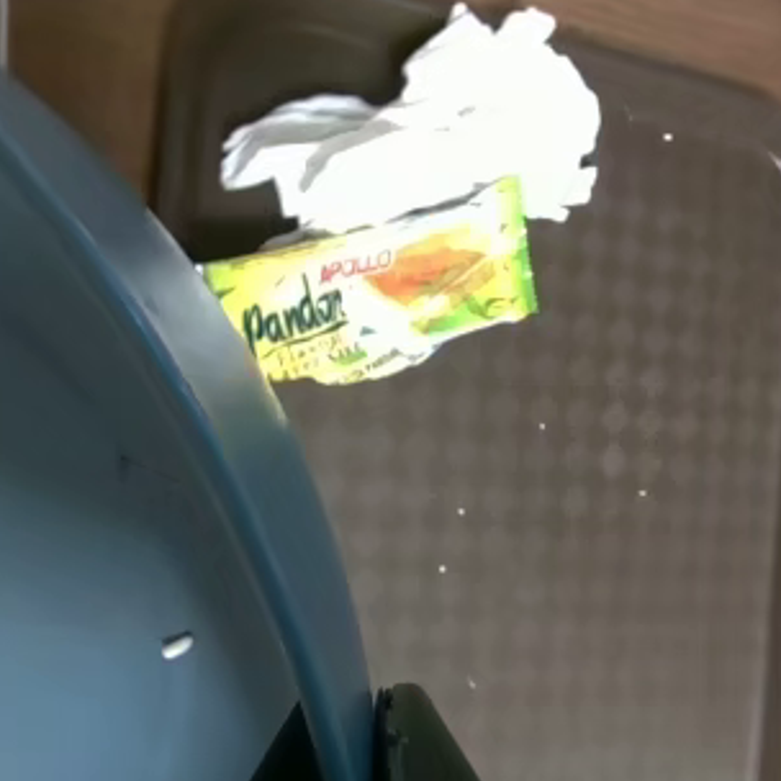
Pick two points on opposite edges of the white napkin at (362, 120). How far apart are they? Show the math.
True size ≈ 13.1 cm
Edge pixels: (237, 128), (596, 108)
Apparent size = √((596 - 237)² + (128 - 108)²) = 360 px
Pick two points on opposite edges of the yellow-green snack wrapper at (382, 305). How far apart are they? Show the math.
True size ≈ 5.2 cm
Edge pixels: (361, 231), (400, 367)
Apparent size = √((400 - 361)² + (367 - 231)²) = 141 px
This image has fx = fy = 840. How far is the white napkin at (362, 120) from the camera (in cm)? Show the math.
Depth = focal length · true size / apparent size = 840 · 13.1 / 360 = 30.6 cm
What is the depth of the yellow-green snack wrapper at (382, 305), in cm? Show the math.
Depth = focal length · true size / apparent size = 840 · 5.2 / 141 = 31.0 cm
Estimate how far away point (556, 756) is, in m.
0.342
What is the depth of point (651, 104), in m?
0.353
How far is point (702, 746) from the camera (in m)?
0.368
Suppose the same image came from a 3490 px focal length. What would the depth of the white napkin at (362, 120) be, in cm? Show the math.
Depth = focal length · true size / apparent size = 3490 · 13.1 / 360 = 127.0 cm
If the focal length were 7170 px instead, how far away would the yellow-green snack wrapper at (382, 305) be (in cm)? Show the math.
Depth = focal length · true size / apparent size = 7170 · 5.2 / 141 = 264.4 cm
